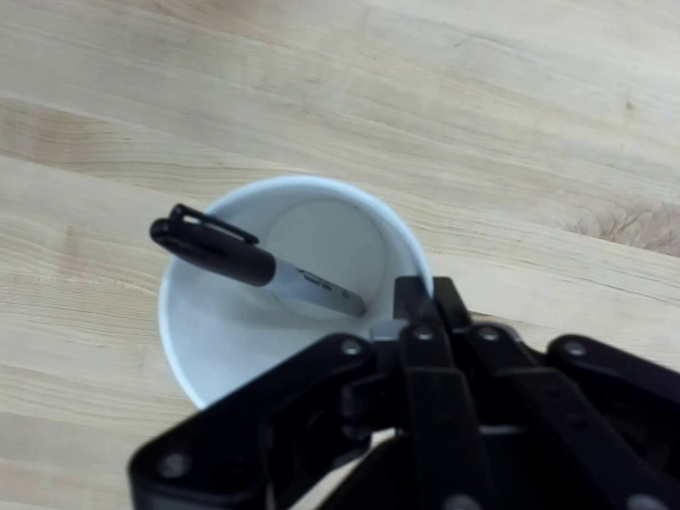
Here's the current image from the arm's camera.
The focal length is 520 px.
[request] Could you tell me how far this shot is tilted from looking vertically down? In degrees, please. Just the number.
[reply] 13
